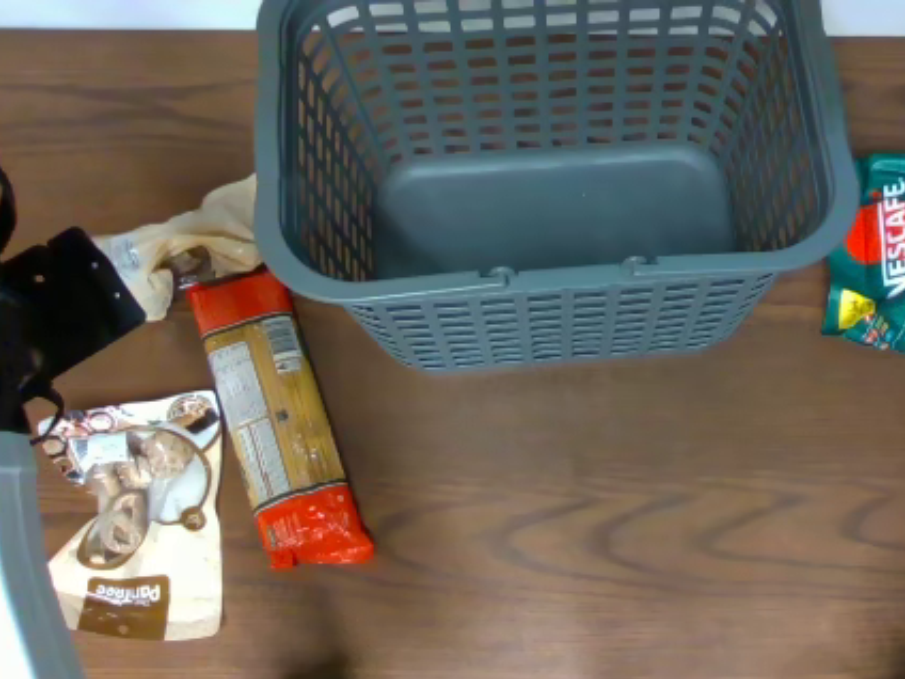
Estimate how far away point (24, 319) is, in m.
0.474
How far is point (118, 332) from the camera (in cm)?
58.2
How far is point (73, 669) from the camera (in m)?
0.407
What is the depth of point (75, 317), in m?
0.554
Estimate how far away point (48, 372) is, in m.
0.552
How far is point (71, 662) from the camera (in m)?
0.407
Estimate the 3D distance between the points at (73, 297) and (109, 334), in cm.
2.7
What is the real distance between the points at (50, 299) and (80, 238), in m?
0.047
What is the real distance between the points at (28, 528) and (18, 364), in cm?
7.2
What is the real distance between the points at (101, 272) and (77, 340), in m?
0.045
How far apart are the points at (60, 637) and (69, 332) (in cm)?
21.4
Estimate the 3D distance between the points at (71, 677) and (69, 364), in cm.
21.9
